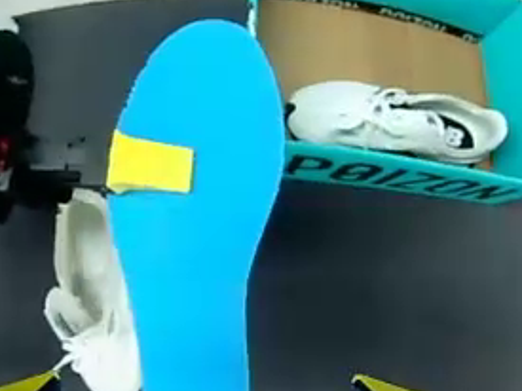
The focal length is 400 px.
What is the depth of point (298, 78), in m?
0.52
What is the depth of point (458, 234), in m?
0.51
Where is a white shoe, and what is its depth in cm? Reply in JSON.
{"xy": [354, 114], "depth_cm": 42.5}
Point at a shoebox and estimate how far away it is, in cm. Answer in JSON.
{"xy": [342, 12], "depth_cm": 51.5}
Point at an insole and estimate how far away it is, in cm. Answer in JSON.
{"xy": [207, 95], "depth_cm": 20.0}
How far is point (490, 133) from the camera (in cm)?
40.8
